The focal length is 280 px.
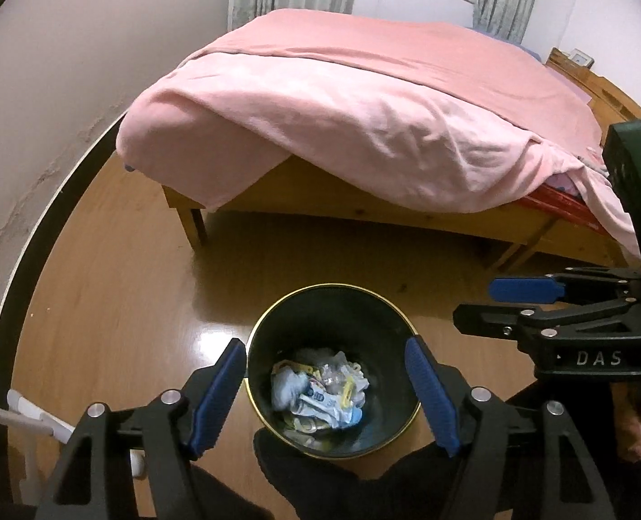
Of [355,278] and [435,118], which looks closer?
[435,118]

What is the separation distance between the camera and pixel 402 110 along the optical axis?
1.175ft

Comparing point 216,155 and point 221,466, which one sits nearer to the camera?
point 216,155

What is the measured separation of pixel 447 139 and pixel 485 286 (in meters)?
0.562

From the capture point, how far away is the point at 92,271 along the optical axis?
59.5 centimetres

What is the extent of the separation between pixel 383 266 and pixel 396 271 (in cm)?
3.8

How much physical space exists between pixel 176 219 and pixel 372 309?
0.629 meters

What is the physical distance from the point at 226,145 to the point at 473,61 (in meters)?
1.419

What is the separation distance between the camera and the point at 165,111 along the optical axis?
0.296 metres

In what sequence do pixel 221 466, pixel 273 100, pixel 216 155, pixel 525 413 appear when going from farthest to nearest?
pixel 221 466 > pixel 216 155 > pixel 273 100 > pixel 525 413

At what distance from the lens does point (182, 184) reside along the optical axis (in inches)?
15.47

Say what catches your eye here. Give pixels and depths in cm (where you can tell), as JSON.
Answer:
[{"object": "pink cover", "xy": [367, 109], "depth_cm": 34.9}, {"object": "dark skirting", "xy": [28, 257]}, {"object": "pale blue cloth", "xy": [287, 384], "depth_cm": 43.9}]

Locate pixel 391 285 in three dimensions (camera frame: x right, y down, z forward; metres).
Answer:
(0.184, 0.064, 0.706)

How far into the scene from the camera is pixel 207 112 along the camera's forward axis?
305 millimetres

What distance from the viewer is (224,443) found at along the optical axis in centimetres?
44.1

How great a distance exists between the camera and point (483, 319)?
127 mm

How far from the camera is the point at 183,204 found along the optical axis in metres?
0.538

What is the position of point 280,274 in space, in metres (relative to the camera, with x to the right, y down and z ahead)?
(-0.099, 0.036, 0.679)
